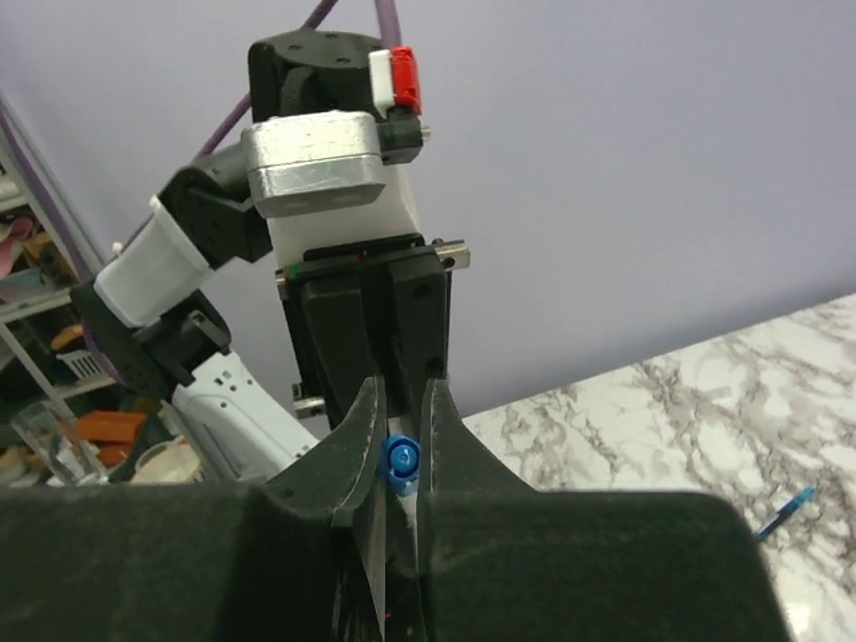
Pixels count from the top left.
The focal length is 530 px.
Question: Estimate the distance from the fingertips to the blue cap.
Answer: 3.5 cm

